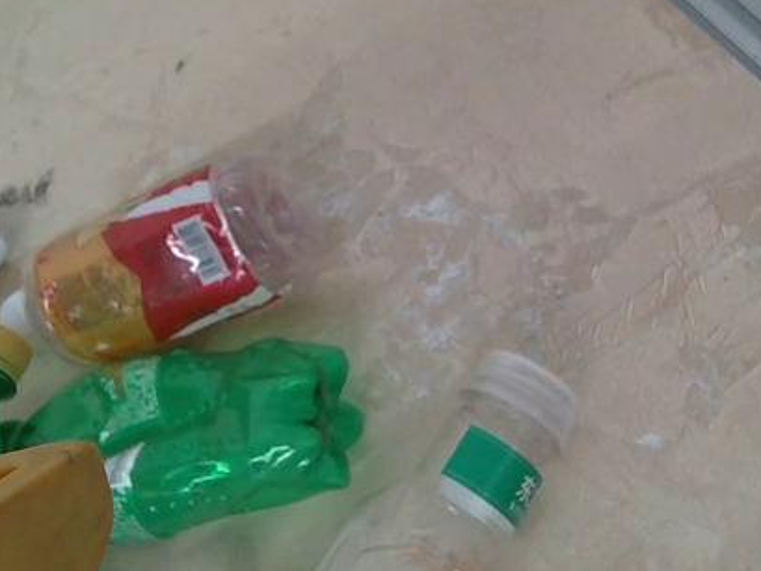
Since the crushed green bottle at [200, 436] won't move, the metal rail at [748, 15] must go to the left in the image to meet it.
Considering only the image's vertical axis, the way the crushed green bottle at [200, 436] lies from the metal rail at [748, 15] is down.
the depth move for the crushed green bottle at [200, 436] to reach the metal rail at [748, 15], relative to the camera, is farther
